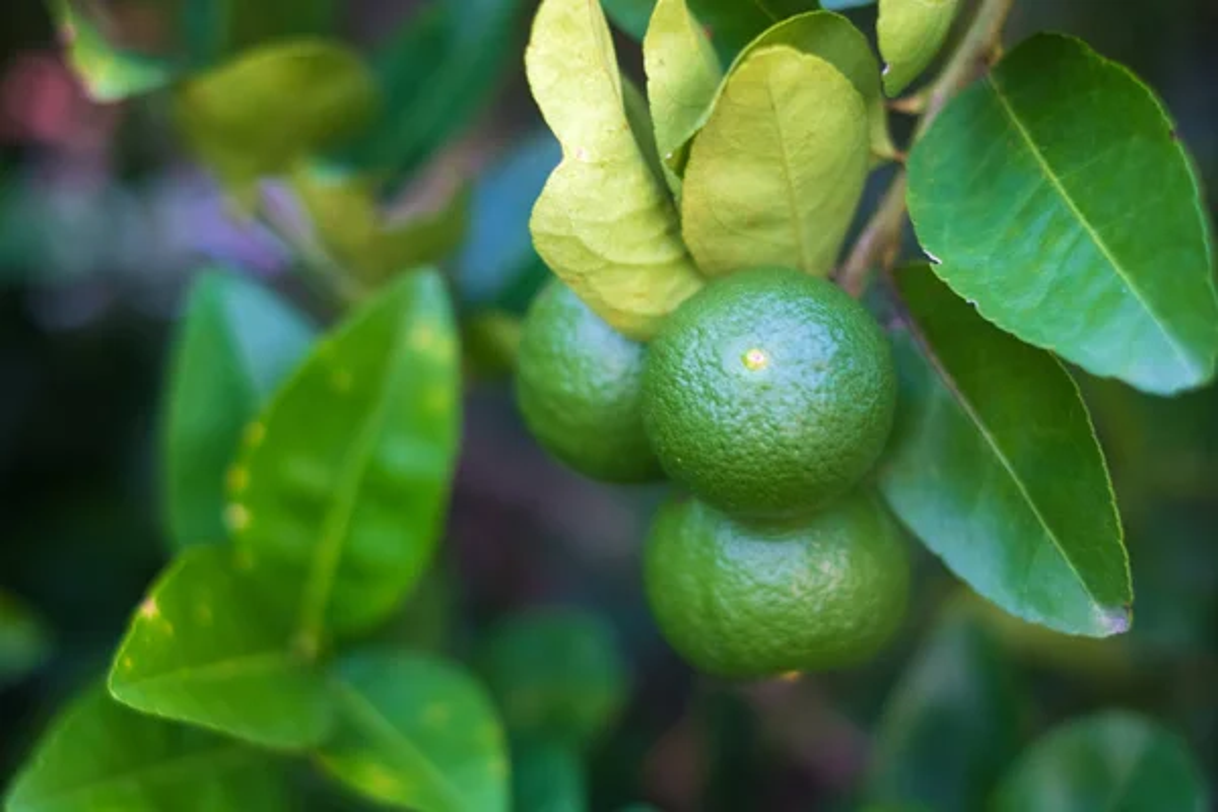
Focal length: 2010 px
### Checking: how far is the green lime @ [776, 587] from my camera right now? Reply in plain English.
Depth: 13.0 inches.

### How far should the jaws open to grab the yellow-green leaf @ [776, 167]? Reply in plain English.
I'd put it at 1.1 inches.

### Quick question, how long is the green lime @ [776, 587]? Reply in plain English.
I make the green lime @ [776, 587] about 1.7 inches.

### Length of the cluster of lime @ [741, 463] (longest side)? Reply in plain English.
3.1 inches.

